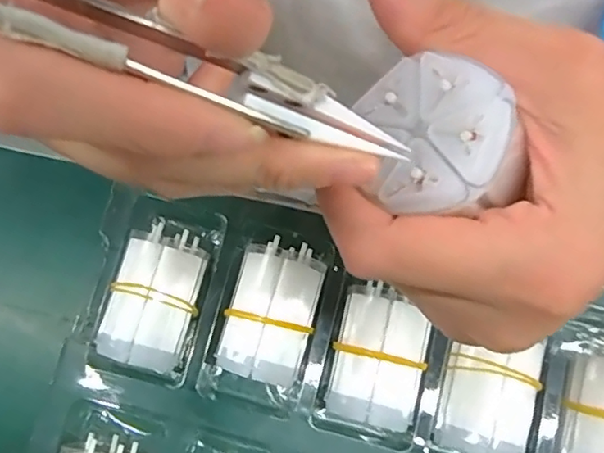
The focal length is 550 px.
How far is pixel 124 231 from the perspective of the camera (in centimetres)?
25.6

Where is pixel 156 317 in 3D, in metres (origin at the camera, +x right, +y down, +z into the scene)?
(-0.065, 0.041, 0.238)

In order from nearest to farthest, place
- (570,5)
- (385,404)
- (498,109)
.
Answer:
1. (498,109)
2. (570,5)
3. (385,404)

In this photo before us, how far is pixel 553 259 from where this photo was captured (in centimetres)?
12.4

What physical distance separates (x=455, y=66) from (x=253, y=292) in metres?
0.144

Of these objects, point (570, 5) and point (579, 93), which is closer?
point (579, 93)

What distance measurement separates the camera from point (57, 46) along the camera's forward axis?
90 mm

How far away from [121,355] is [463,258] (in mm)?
163

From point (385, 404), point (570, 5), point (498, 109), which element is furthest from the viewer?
point (385, 404)

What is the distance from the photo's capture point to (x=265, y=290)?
244 millimetres

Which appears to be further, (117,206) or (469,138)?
(117,206)

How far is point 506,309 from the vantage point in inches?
5.35

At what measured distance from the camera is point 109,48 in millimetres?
93

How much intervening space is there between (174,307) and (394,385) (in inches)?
4.04

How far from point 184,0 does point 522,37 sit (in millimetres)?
85

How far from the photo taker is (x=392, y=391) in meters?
0.238

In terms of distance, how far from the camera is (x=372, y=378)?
23.8 centimetres

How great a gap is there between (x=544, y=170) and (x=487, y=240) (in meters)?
0.024

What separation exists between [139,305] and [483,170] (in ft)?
0.540

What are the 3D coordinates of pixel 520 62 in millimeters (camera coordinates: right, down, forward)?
(51, -38, 138)

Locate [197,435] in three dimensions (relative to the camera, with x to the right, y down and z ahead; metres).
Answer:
(-0.052, 0.103, 0.262)

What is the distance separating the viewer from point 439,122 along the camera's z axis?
0.432 ft

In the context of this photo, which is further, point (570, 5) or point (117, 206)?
point (117, 206)
